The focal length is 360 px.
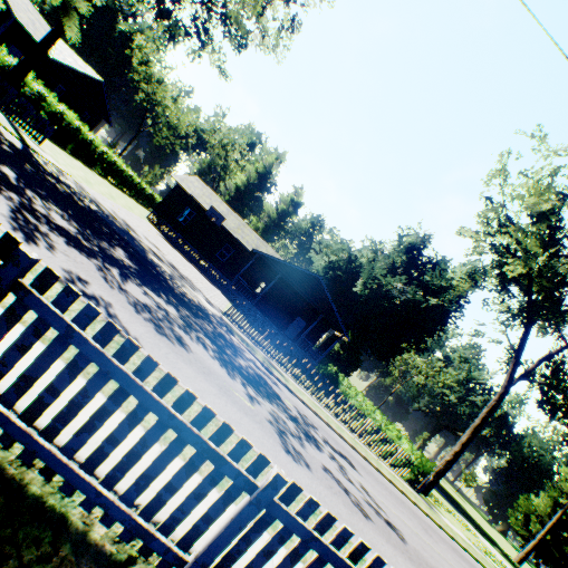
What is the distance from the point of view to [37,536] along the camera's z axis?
7.26 feet

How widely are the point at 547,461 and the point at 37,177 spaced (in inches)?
3712

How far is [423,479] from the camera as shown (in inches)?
777

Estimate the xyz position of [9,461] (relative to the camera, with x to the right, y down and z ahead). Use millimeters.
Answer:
(-2064, 1334, 2546)

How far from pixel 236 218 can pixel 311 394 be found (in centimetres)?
2408

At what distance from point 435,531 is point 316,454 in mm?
8977

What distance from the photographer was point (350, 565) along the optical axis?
2.80m

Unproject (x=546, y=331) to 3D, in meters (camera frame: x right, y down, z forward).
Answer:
(21.46, 4.02, 29.77)

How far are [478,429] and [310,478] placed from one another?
1903 cm

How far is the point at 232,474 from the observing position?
2.69 meters

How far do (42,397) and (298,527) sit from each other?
2.22 metres

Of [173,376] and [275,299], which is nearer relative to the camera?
[173,376]

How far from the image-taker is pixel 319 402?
19038 mm

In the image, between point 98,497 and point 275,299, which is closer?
point 98,497

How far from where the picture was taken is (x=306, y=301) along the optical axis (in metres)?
32.1

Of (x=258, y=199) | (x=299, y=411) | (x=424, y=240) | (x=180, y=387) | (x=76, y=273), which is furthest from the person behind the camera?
(x=258, y=199)

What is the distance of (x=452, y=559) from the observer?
1219 cm

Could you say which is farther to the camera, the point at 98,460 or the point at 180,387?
the point at 180,387

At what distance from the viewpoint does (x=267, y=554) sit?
2.77 metres

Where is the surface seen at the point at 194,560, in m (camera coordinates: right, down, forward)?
(-0.69, 2.14, 2.62)

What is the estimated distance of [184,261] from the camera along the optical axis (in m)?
27.6

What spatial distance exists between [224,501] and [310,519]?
3.65 metres

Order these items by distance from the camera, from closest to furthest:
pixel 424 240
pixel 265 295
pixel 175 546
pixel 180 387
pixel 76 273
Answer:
pixel 175 546 → pixel 180 387 → pixel 76 273 → pixel 265 295 → pixel 424 240
